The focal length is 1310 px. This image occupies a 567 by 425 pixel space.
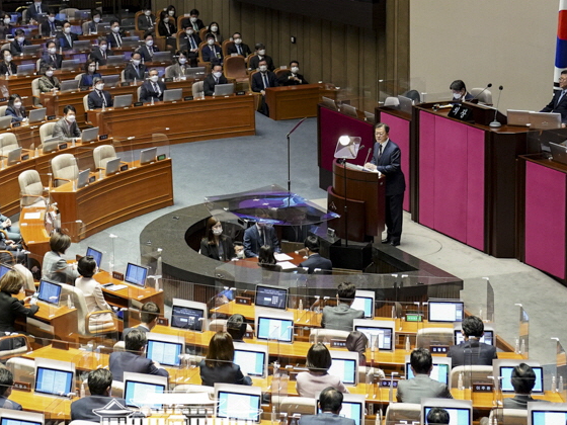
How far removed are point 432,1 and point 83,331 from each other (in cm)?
1067

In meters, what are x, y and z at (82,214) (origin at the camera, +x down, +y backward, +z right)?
(0.02, -16.08, -2.49)

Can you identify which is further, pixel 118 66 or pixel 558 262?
pixel 118 66

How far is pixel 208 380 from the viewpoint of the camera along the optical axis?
933cm

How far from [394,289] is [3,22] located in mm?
15183

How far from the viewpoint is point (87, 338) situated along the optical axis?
36.6 ft

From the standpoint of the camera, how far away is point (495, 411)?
28.7ft

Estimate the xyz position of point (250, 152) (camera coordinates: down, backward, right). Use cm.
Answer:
(-95, -2057, -52)

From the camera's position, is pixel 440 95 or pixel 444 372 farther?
pixel 440 95

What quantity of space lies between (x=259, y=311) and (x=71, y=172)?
18.8 feet

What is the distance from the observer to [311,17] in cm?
2350

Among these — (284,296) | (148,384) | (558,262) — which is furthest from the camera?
(558,262)

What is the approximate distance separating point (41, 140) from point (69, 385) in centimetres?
870

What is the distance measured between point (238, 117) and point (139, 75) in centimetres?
179

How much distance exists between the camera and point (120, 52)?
942 inches

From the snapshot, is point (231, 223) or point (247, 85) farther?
point (247, 85)

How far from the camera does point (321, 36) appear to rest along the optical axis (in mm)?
23323

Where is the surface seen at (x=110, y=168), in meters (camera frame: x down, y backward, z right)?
(-0.57, -16.79, -2.23)

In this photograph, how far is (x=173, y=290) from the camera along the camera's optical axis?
13132 mm

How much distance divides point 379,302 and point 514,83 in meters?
7.90

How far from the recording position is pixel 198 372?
9756mm

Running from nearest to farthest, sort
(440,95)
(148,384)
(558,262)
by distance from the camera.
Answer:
(148,384)
(558,262)
(440,95)

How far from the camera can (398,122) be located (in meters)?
16.7
